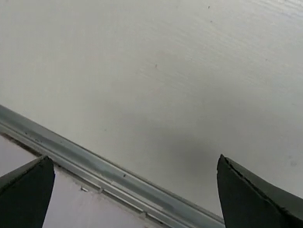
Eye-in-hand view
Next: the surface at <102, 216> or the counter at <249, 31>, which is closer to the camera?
The counter at <249, 31>.
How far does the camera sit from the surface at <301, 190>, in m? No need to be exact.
Around 0.32 m.
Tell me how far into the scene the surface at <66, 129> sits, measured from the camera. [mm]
Around 388 mm.
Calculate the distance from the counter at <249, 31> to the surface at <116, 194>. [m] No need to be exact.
Around 0.26 m.
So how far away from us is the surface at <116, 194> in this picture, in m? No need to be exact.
Around 0.40 m.
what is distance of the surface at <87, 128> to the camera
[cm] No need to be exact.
Around 38 cm.
